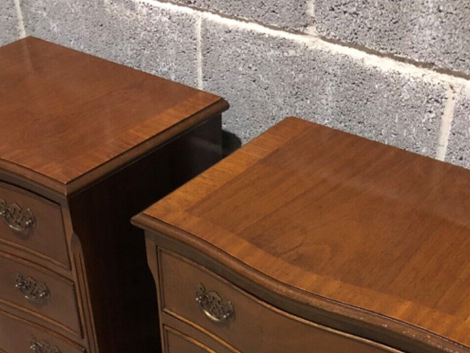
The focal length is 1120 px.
Please report the distance between the lens and the polished wood top at pixel x=381, y=236. Tell me briefly.
It's about 1.40 m away.
Tell me how far into the scene the concrete block at pixel x=315, y=88 sits, measured from the camera. Tell me briefly.
Maybe 1.68 m.
